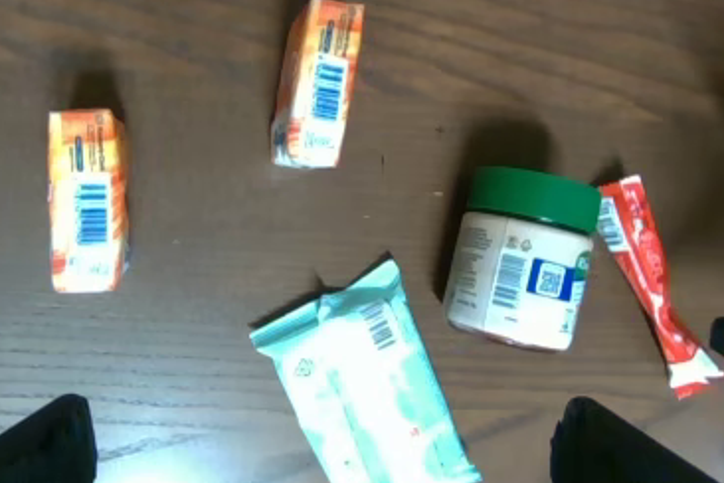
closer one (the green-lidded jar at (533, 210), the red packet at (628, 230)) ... the green-lidded jar
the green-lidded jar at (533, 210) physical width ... 2.5 in
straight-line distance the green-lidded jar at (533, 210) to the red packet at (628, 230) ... 4.6 in
